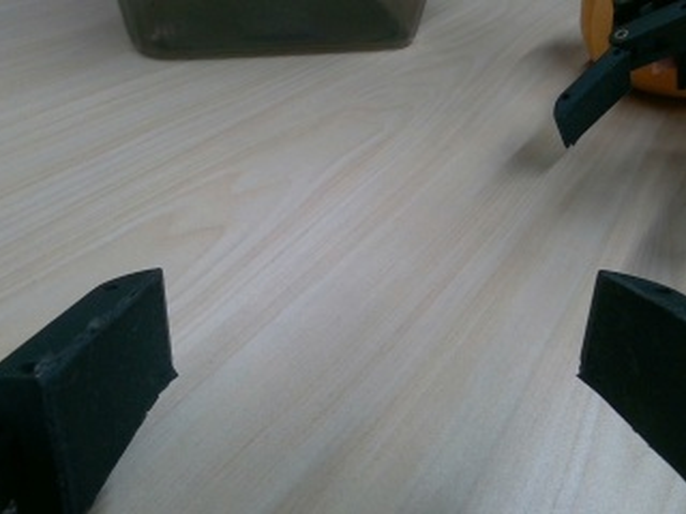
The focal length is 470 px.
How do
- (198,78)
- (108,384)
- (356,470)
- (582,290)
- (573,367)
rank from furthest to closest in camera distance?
(198,78) → (582,290) → (573,367) → (356,470) → (108,384)

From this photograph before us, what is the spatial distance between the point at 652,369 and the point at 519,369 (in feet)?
0.299

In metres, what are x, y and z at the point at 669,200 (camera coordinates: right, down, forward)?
(0.166, -0.029, 0.237)

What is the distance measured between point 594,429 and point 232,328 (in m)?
0.124

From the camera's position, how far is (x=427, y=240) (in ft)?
0.663

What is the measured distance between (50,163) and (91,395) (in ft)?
0.622

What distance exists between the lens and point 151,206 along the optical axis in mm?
201

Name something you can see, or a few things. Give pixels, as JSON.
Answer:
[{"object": "toy", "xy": [648, 69]}]

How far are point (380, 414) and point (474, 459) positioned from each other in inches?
1.21

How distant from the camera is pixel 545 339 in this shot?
0.172 meters

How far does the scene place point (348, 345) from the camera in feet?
0.533

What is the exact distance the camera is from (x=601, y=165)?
25.3 centimetres

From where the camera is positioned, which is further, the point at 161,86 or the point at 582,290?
the point at 161,86

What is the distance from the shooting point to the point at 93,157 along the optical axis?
220 mm

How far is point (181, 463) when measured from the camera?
5.15 inches

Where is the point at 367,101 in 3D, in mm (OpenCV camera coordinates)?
(14, -93, 278)

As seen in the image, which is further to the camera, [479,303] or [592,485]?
[479,303]

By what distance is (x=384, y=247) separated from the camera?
19.7cm
